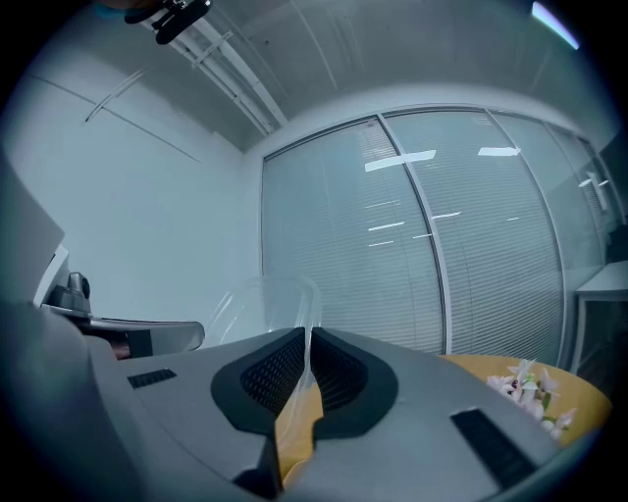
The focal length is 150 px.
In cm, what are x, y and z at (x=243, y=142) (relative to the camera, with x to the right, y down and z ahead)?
(-74.2, -114.3, 126.5)

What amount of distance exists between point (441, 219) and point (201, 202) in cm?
142.0

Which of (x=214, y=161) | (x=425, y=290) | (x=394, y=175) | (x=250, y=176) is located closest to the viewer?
(x=425, y=290)

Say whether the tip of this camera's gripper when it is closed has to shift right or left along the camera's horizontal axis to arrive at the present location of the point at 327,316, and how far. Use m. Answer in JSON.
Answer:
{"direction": "right", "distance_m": 0.077}

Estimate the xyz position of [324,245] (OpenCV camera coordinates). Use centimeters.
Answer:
(5.6, -3.3, 85.0)

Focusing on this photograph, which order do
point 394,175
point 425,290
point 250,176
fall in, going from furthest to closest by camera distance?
point 250,176 > point 394,175 > point 425,290

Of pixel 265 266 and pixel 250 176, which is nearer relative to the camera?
pixel 265 266

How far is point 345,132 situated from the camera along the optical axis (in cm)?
92.6

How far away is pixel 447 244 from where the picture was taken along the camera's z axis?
612 millimetres

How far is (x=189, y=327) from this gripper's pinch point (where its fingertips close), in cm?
12.4

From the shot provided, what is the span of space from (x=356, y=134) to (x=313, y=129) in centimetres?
35.8

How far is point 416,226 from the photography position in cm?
69.5

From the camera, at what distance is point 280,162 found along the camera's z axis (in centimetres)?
108.5

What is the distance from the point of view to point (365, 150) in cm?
85.4

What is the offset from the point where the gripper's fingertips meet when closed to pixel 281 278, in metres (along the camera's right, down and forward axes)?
(-0.202, 0.121, 0.800)

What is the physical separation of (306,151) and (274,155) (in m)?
0.309

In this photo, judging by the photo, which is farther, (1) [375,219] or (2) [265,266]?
(2) [265,266]

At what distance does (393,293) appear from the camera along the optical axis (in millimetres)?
686

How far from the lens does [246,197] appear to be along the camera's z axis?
3.601ft

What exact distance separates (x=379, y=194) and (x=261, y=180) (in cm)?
89.0

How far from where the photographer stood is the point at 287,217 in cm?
96.8

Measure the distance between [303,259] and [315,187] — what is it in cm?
47.6

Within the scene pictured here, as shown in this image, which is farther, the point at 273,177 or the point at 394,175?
the point at 273,177

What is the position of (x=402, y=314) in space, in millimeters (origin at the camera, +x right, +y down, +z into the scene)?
(445, 319, 652)

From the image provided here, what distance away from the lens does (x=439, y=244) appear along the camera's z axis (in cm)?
62.8

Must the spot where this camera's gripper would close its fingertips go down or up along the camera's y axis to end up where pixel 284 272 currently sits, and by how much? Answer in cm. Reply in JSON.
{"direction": "down", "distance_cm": 7.8}

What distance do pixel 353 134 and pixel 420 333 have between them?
1.331m
